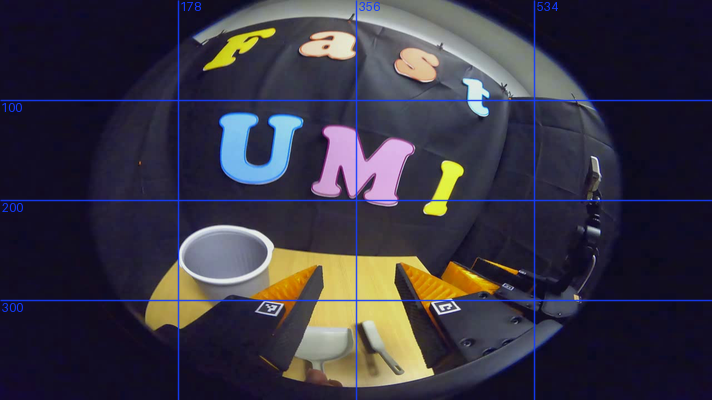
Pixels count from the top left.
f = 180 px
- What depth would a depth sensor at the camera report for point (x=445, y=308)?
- 6.6 cm
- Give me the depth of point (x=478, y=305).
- 6.1 cm
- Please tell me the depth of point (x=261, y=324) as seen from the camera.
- 5.4 cm
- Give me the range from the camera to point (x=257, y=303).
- 7.0 cm
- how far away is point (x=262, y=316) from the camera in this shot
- 6.0 cm
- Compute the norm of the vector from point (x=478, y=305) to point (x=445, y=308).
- 2.0 cm
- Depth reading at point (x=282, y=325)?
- 6.4 cm
